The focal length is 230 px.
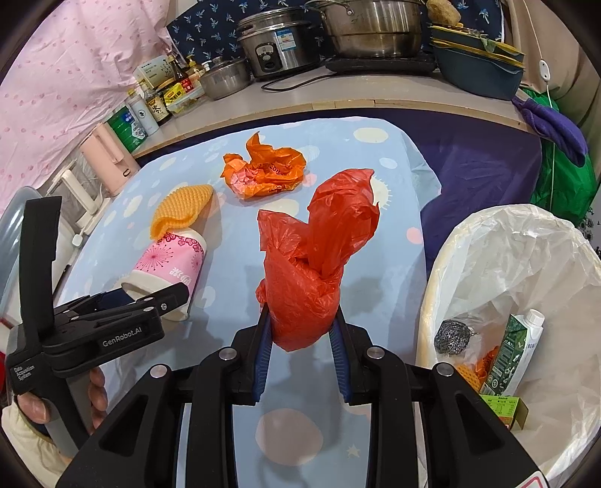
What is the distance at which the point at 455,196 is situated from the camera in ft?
1.66

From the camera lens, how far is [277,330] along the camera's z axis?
0.348 ft

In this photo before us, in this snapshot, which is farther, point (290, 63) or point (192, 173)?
point (290, 63)

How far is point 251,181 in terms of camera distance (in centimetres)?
26.5

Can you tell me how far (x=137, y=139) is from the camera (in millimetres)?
650

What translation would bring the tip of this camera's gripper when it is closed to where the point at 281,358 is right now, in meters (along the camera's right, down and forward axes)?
(-0.017, 0.044, 0.035)

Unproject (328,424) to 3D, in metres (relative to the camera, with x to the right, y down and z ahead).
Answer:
(0.019, 0.120, 0.129)

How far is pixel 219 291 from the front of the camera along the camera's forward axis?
0.21m

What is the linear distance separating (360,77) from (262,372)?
59.4 cm

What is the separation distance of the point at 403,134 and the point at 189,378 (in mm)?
407

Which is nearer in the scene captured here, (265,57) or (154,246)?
(154,246)

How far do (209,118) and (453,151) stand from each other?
2.023 feet

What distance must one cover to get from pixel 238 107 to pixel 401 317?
576 millimetres

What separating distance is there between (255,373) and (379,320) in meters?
0.12

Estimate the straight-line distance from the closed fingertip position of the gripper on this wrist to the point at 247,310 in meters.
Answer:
0.08

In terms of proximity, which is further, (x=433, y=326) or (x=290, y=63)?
(x=290, y=63)

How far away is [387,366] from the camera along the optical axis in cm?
6.9

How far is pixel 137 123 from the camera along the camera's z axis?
63.3 cm

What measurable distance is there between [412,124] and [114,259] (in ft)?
2.07

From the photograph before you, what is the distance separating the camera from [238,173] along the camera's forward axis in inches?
9.93

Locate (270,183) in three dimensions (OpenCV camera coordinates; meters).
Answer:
(-0.037, -0.081, 0.262)

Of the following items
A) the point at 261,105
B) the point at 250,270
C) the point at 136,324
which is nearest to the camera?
the point at 136,324

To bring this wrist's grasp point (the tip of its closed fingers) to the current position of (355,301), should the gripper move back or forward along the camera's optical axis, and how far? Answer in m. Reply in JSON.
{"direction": "forward", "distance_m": 0.049}

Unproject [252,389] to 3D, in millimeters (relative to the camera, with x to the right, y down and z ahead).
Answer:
(-16, 44, 65)

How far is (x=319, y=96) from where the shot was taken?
383 mm

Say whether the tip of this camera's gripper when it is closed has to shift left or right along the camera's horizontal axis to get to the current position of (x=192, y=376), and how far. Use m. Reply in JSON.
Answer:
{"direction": "left", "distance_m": 0.040}

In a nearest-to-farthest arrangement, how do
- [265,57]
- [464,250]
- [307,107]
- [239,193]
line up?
[464,250] < [239,193] < [307,107] < [265,57]
